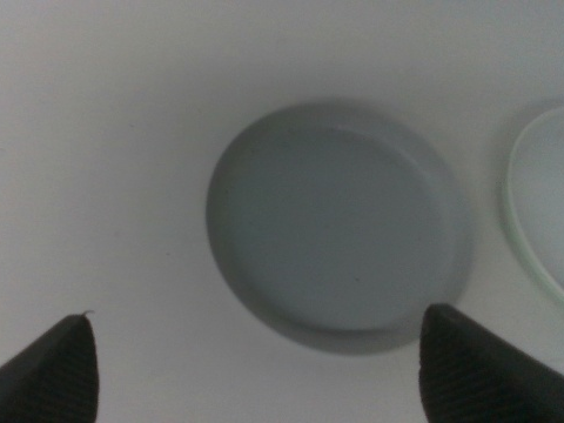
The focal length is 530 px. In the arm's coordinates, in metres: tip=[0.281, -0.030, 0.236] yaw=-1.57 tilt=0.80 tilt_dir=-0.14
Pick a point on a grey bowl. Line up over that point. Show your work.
Grey bowl: pixel (336, 223)
Where the gripper would land: (208, 408)
Offset right in the picture ≈ 0.092 m
Offset up in the picture ≈ 0.120 m
Picture right, in the arm's axes = (cos(yaw), sin(yaw)) = (cos(-1.57), sin(-1.57)) = (0.001, -1.000)
Picture up, in the arm's axes = (-sin(yaw), cos(yaw)) = (1.000, 0.001)
Move = offset right · picture right + offset up · picture up = 0.092 · (0.001, -1.000) + 0.120 · (1.000, 0.001) = (0.120, -0.092) m
Goal = tip + move = (0.281, -0.030) + (0.120, -0.092) = (0.401, -0.122) m
Distance to move = √(0.120² + (-0.092)²) = 0.151 m
Lined up to begin with (within 0.02 m)? 0.151 ≥ 0.02, so no
